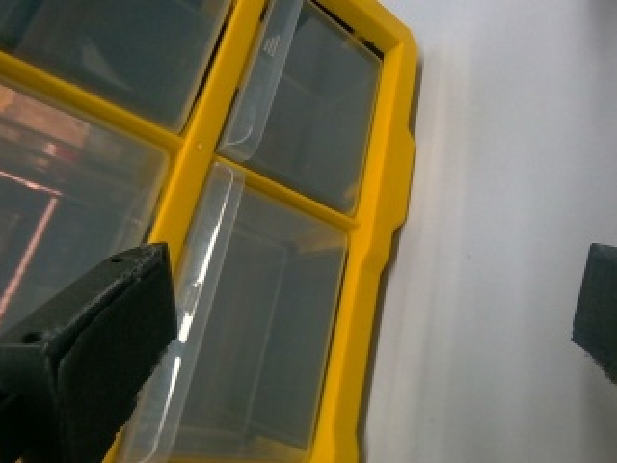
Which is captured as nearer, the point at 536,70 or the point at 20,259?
the point at 20,259

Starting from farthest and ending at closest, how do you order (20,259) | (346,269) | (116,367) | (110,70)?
(346,269) > (110,70) > (20,259) > (116,367)

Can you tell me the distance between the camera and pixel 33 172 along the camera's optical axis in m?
0.150

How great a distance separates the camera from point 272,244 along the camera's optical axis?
19.6 centimetres

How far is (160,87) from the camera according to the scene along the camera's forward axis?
0.178 m

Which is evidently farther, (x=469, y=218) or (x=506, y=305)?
(x=469, y=218)

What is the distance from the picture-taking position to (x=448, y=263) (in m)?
0.194

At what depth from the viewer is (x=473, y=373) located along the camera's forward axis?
0.537ft

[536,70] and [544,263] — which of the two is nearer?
[544,263]

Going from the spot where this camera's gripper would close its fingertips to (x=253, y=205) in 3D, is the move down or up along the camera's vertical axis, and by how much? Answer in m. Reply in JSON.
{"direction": "up", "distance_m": 0.019}

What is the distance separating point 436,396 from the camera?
174 mm

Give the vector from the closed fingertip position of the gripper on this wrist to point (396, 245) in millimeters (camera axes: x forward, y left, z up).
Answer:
(116, -31, -1)

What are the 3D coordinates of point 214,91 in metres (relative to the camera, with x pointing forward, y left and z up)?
(0.186, 0.041, 0.061)

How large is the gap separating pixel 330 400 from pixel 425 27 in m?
0.243

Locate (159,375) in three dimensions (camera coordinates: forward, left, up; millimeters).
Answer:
(151, 52, -51)

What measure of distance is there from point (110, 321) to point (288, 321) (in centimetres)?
12.8

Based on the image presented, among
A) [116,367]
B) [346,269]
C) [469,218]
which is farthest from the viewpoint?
[346,269]

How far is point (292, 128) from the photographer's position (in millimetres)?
212

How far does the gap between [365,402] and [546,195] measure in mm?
129

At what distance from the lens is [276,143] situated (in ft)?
0.668

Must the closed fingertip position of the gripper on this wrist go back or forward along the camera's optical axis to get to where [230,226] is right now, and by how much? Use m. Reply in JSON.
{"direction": "forward", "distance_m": 0.060}

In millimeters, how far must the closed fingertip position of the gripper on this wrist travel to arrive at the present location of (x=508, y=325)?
81

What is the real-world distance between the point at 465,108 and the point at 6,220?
0.208 meters

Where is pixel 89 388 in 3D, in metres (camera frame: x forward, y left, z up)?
(0.065, 0.033, -0.024)

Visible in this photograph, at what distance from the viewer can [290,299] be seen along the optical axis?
0.644ft

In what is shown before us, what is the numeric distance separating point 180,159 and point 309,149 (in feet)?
0.223

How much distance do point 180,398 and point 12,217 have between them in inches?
3.27
